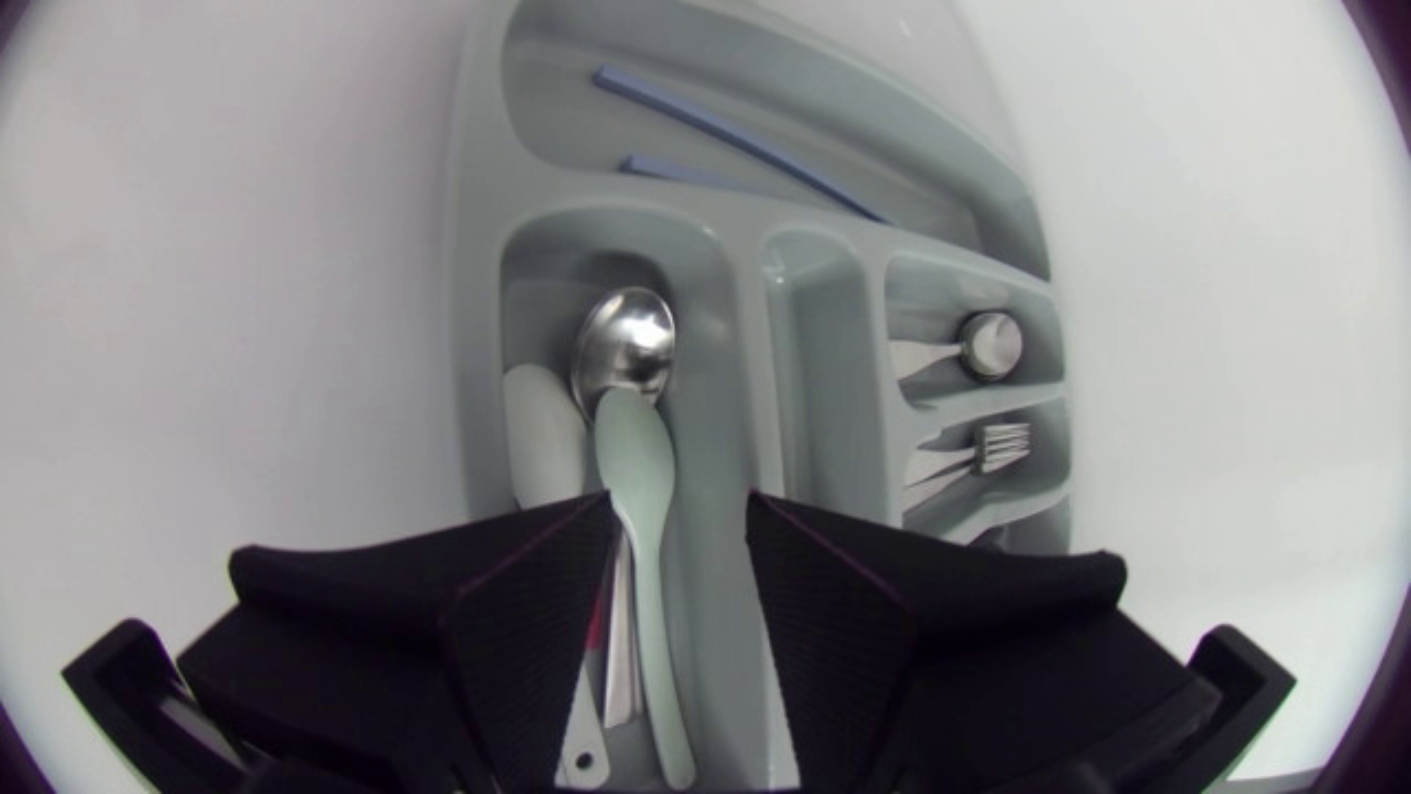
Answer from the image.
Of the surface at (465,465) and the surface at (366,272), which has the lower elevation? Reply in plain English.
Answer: It's the surface at (366,272).
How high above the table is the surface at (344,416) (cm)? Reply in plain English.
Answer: It's 0.0 centimetres up.
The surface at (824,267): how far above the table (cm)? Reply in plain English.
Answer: Its height is 3.6 centimetres.
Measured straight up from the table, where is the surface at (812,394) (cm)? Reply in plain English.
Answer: Its height is 2.3 centimetres.
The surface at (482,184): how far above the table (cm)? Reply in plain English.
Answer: It's 3.5 centimetres up.
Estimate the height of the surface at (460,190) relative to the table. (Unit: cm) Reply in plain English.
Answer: It's 3.4 centimetres up.
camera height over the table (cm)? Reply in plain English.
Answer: It's 13.2 centimetres up.
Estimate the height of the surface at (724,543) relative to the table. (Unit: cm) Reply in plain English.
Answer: Its height is 3.1 centimetres.
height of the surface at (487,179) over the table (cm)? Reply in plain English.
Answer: It's 3.5 centimetres up.
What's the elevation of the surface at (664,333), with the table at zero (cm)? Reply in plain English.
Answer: Its height is 2.2 centimetres.
